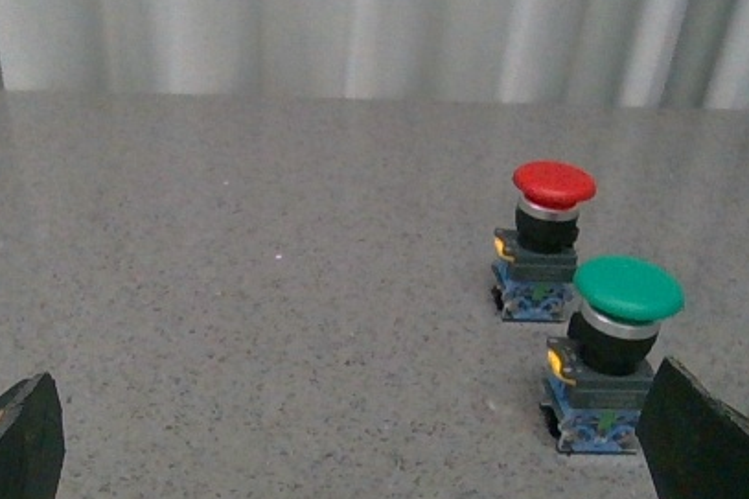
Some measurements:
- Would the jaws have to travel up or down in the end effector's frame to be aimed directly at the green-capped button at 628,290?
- down
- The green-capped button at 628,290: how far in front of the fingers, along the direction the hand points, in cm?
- 14.4 cm
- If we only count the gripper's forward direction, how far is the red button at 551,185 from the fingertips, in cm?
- 23.1 cm
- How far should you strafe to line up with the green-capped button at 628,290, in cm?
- 12.1 cm to the right
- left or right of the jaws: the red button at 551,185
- right
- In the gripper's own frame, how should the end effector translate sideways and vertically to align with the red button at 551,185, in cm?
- 12.1 cm to the right, then 8.1 cm down
